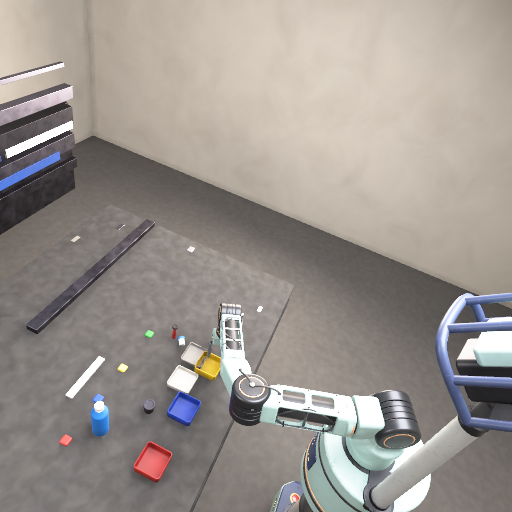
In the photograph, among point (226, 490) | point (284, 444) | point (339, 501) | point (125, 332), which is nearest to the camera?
point (339, 501)

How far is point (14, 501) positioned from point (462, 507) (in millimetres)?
2223

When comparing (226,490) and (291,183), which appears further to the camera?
(291,183)

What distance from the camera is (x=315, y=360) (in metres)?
2.73

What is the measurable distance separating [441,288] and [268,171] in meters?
1.89

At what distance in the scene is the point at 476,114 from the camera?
2.88 metres

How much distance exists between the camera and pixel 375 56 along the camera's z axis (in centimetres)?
289.8

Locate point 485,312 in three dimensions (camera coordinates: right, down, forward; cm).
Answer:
(199.9, 49.2, 351.3)

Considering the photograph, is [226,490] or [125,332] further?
[226,490]

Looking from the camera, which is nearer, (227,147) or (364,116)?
(364,116)

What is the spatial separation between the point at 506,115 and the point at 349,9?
1.32m

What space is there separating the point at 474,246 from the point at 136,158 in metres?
3.27

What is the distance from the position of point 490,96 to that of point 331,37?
1.19 metres

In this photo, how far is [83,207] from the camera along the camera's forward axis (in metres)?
3.36

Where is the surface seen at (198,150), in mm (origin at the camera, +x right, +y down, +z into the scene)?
(-553, -1015, 3881)

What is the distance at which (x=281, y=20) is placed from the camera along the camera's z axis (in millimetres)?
2986

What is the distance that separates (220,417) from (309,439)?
1.07m

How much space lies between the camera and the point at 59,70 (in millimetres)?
3471

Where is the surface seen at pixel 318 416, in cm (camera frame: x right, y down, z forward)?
(16.9, 43.3, 108.8)

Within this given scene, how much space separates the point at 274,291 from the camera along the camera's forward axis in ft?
6.53

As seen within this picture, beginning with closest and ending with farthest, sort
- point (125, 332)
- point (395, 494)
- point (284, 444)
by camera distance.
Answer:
point (395, 494) → point (125, 332) → point (284, 444)

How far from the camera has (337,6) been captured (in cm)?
280.9

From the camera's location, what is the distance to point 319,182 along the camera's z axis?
3613 mm
